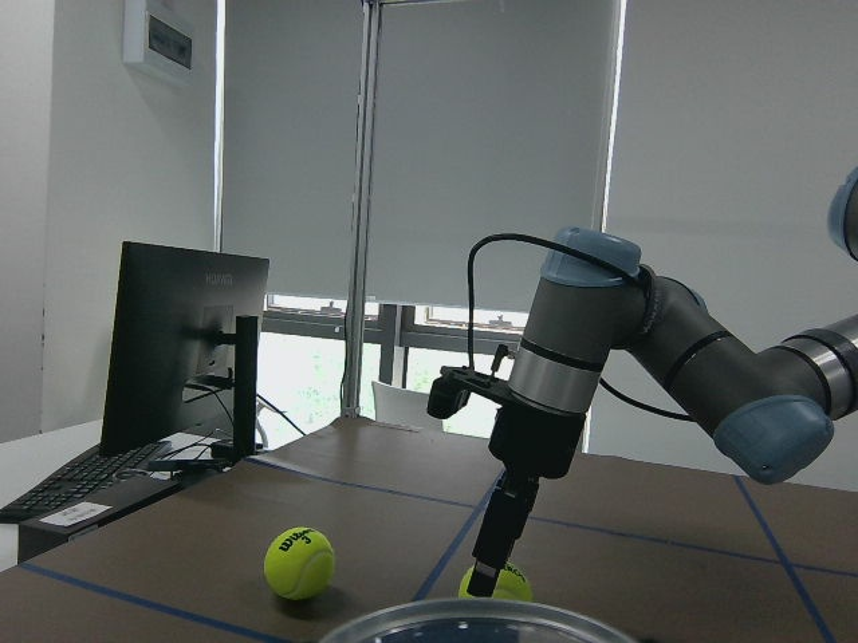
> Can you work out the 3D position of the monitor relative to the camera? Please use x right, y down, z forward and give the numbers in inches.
(-16.0, -1.7, 40.4)
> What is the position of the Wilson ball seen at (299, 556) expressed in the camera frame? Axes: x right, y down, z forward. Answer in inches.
(-4.9, 8.7, 23.4)
